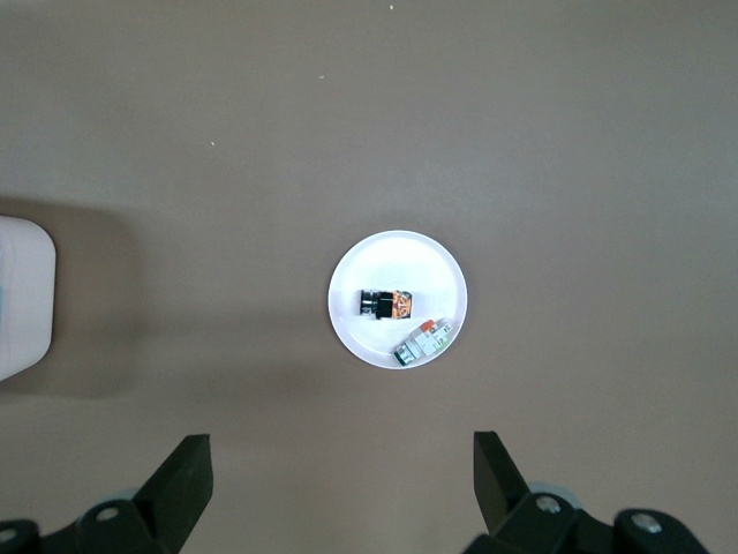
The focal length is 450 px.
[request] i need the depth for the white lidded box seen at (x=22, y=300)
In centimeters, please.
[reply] It's 50.5 cm away.
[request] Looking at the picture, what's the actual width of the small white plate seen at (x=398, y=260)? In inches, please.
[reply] 7.3 in
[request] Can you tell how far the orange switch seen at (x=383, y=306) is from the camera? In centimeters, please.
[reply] I'd estimate 57.6 cm.
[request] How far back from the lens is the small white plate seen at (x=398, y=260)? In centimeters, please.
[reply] Roughly 60.0 cm.
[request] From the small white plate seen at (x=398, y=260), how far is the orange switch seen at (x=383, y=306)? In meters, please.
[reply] I get 0.068 m.
